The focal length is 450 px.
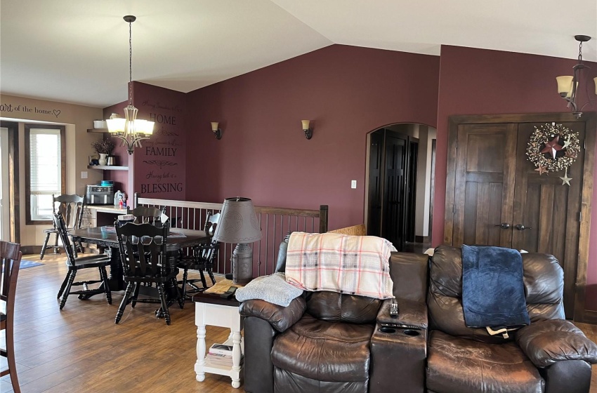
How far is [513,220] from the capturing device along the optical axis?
4.67m

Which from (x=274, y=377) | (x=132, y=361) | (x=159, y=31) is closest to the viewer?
(x=274, y=377)

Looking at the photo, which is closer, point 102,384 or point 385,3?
point 102,384

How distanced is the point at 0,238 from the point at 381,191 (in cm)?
590

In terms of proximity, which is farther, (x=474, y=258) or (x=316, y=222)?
(x=316, y=222)

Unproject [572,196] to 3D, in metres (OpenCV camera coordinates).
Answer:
(2.71, 0.00, 4.47)

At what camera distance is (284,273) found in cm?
340

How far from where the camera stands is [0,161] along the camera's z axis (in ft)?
22.3

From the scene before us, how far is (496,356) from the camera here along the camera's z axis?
8.44ft

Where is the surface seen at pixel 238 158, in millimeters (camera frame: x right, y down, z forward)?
(-939, -587, 7043)

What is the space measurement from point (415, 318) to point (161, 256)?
250 centimetres

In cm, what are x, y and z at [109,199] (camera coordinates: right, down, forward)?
(-304, 5, 727)

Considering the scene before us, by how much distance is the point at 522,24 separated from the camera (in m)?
3.70

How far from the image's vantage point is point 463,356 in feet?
8.36

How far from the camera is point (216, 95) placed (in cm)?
711

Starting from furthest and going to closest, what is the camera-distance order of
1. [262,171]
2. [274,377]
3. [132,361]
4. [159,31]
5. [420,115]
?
[262,171] → [420,115] → [159,31] → [132,361] → [274,377]

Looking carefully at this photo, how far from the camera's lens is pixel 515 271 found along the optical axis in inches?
116

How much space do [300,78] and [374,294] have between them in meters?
4.12

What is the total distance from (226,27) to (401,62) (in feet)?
7.51

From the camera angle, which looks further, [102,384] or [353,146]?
[353,146]

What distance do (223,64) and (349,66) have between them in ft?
5.64

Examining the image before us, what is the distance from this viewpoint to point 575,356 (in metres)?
2.33

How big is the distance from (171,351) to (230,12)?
10.7 feet
